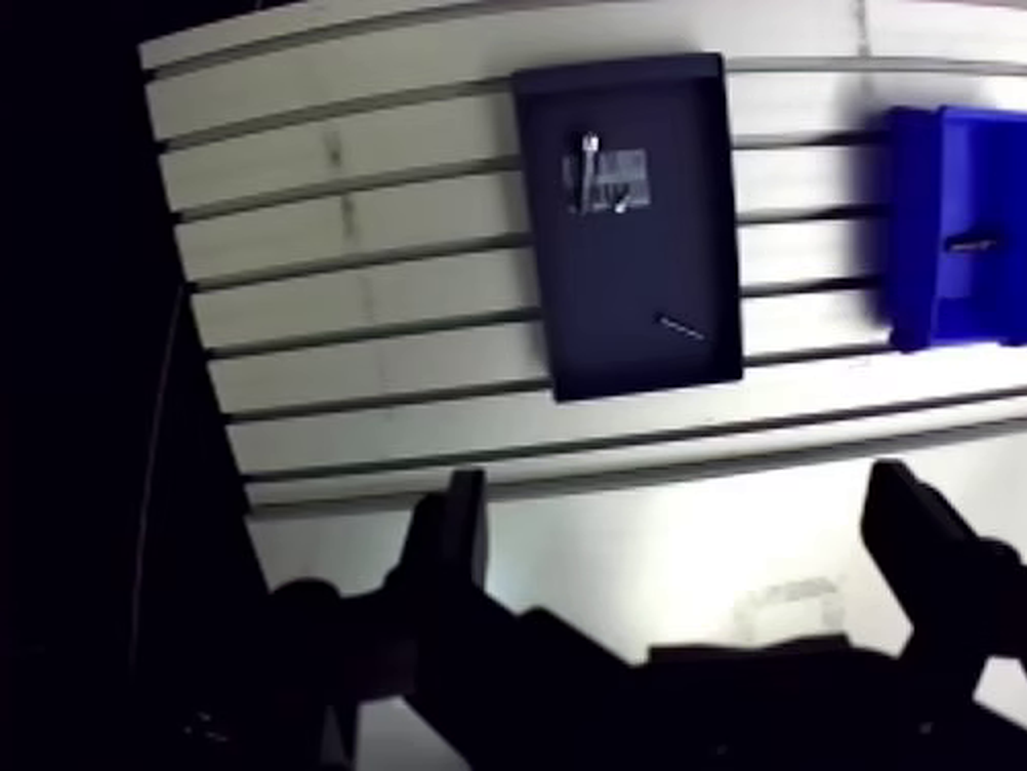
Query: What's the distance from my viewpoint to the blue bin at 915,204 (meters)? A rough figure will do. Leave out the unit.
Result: 0.45
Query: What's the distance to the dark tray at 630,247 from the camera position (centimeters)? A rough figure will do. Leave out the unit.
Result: 49
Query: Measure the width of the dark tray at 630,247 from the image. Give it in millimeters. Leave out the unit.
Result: 128
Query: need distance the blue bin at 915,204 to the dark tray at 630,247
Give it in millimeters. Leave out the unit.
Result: 187
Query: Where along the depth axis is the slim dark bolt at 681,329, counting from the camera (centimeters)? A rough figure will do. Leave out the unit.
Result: 51
